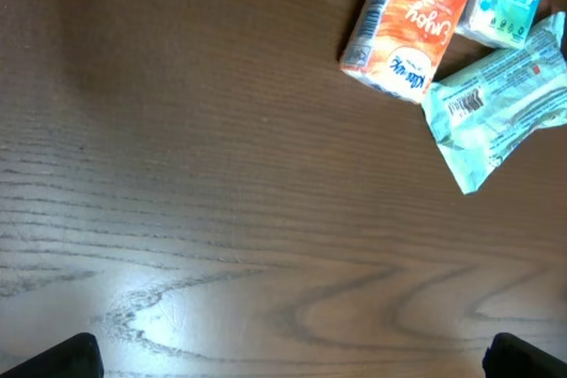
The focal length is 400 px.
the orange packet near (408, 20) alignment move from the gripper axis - Right by 7 centimetres, then up by 7 centimetres
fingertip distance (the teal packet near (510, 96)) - 25 centimetres
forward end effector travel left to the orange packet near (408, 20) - 17 centimetres
